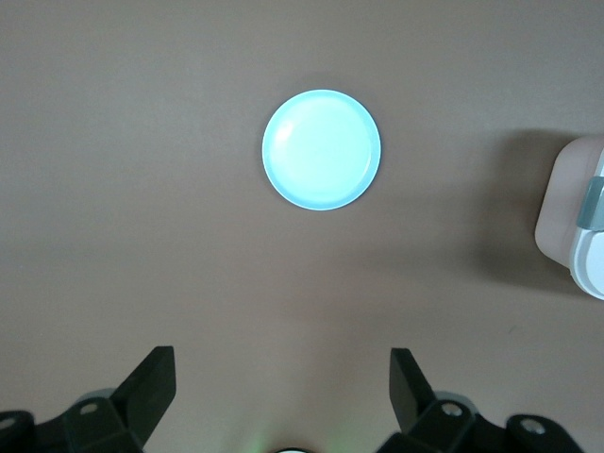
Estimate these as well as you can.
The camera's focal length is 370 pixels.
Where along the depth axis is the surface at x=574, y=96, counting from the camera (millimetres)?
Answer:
The surface at x=574, y=96 sits about 557 mm away.
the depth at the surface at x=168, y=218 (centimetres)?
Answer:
Depth: 63 cm.
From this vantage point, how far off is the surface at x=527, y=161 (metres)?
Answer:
Looks like 0.58 m.
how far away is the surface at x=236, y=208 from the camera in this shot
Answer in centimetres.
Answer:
I'd say 62 cm.
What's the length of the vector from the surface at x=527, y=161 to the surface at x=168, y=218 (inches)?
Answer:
Roughly 24 in.
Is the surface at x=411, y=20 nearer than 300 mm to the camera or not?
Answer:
Nope
